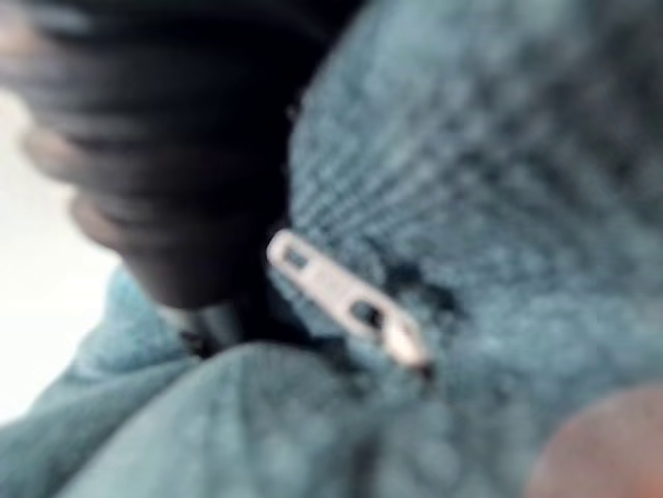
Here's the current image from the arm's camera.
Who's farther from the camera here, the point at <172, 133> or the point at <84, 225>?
The point at <84, 225>.
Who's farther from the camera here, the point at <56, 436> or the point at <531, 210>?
The point at <56, 436>.
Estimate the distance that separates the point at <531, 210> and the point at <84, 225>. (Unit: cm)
9.6 cm.
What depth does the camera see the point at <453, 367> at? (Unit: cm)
4.2 cm.
